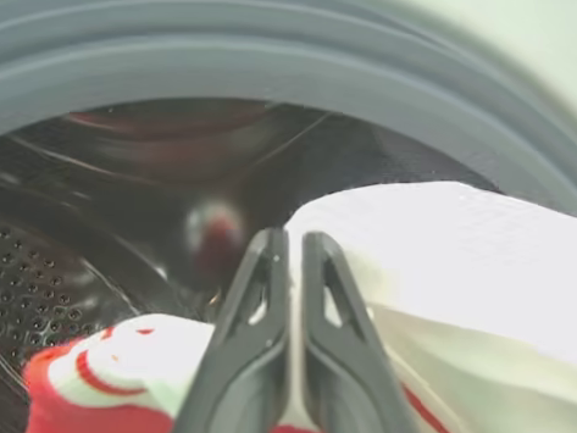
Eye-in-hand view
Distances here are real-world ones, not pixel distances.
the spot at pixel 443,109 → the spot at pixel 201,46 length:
6.3 cm
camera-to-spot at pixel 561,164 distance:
16.3 cm
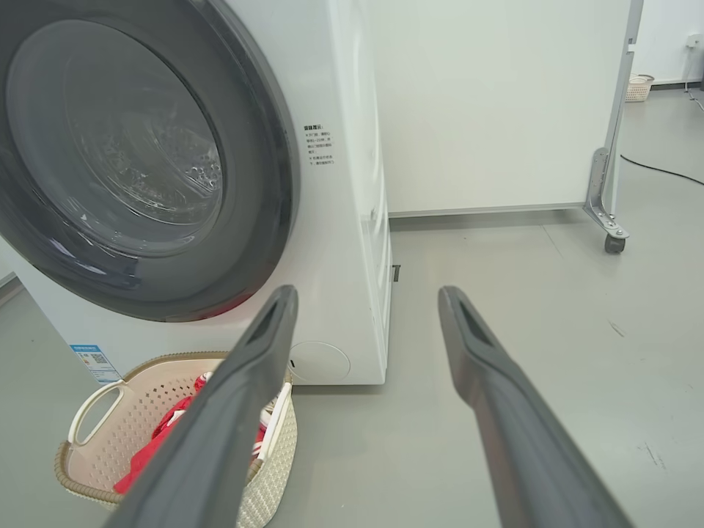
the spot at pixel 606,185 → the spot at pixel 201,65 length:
102.1 cm
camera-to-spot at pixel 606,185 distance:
95.1 cm
